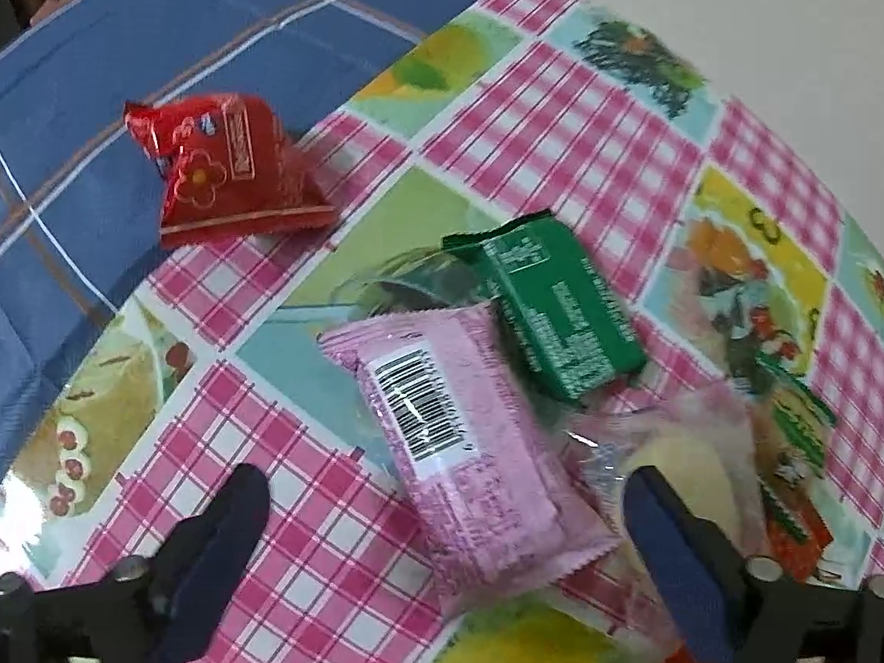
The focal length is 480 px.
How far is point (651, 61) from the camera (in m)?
0.255
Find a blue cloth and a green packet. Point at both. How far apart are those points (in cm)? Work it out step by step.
Blue cloth: at (248, 14), depth ≈ 23.6 cm
Green packet: at (572, 330), depth ≈ 16.9 cm
Gap in the image plane ≈ 26.8 cm
Depth gap = 23.6 - 16.9 = 6.7 cm
Total distance = √(gap in the image plane² + depth gap²) = √(26.8² + 6.7²) = 27.6 cm
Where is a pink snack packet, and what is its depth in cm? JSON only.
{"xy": [503, 517], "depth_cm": 13.3}
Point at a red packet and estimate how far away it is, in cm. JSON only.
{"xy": [226, 158], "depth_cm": 15.1}
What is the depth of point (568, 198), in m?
0.218
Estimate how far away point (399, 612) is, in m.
0.148
